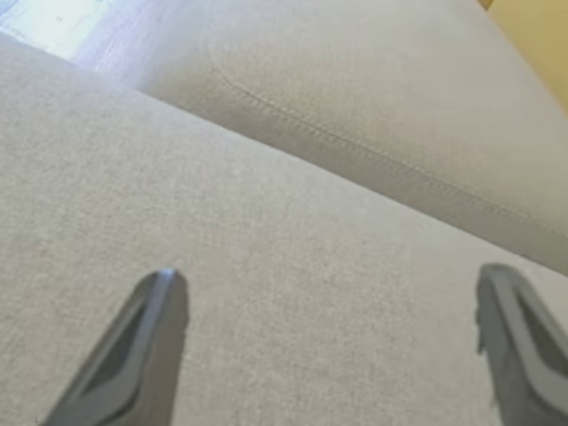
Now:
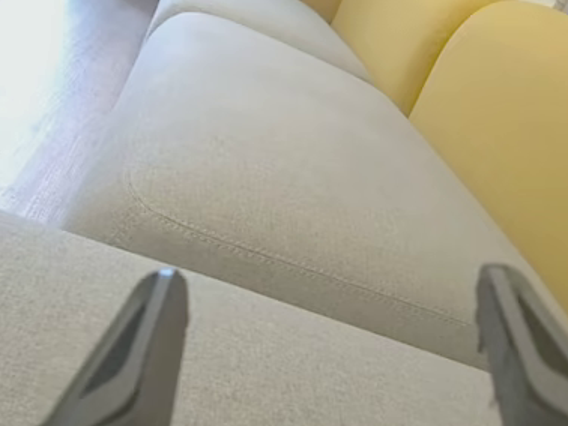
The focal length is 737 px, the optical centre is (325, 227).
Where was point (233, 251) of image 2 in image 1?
[313, 133]
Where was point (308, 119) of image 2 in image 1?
[390, 2]
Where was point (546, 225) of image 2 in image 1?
out of view
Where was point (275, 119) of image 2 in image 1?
out of view
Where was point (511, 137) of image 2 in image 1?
out of view
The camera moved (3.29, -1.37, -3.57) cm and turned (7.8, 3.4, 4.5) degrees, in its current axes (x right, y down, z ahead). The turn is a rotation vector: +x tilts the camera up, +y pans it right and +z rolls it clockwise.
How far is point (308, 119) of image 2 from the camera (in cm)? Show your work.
In image 1: (390, 2)
Lens distortion: small
With the camera's turn undone = (390, 2) rotated by (-7.8, -3.4, -4.5) degrees = (331, 106)
Disparity in x = 331 - 308 = 23 px
Pixels from centre = 331 - 325 = 6 px
Depth = (focal length × move right - pixels from centre × move ahead) / disparity = (737 × 3.29 - 6 × (-3.57)) / 23 = (2424.73 - (-21.42)) / 23 = 2446.15 / 23 = 106.4 cm
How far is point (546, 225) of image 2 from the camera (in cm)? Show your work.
In image 1: out of view, so can't triangulate
Depth by eye ≈ 105.0 cm
